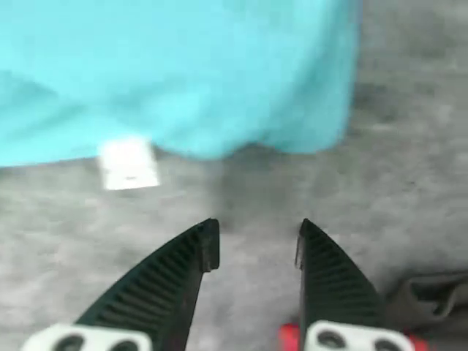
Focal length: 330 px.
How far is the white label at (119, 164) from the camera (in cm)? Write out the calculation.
True span ≈ 2.1 cm
Edge pixels: (98, 167), (155, 160)
Span in pixels = √((155 - 98)² + (167 - 160)²) = 57 px
Depth = focal length × true span / span in pixels = 330 × 2.1 / 57 = 12.2 cm
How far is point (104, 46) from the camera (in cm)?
9.7
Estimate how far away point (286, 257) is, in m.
0.131
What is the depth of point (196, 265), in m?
0.109
